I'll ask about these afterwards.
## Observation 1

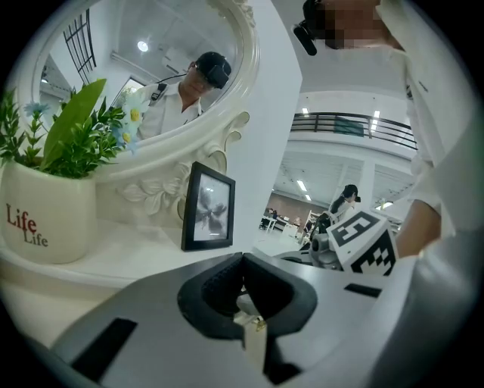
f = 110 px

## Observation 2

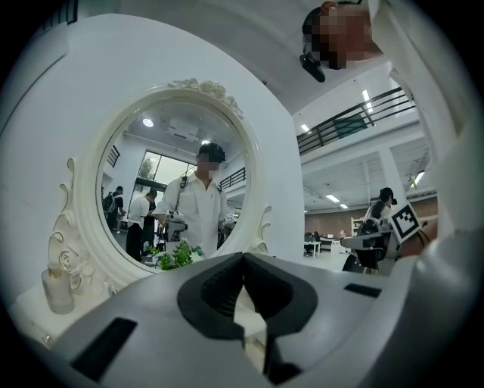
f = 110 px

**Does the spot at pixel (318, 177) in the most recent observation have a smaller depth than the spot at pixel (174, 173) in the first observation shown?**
no

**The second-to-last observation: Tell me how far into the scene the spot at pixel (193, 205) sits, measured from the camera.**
roughly 18.4 cm

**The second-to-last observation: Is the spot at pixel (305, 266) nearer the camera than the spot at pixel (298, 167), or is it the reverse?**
the spot at pixel (305, 266)

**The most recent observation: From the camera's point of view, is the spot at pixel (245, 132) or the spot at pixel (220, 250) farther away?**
the spot at pixel (245, 132)

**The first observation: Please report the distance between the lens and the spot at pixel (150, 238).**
roughly 15.2 cm

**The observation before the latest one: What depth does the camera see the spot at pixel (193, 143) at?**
roughly 19.3 cm

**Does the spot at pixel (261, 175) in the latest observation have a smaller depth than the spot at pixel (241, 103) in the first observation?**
no

